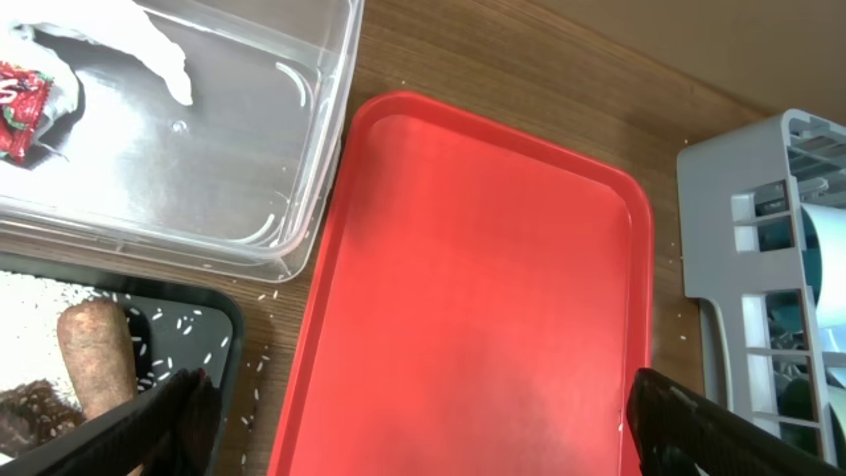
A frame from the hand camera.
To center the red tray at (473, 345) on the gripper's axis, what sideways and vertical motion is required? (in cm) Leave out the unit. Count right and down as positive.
[4.0, 15.3]
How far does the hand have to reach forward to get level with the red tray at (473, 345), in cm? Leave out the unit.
19.8
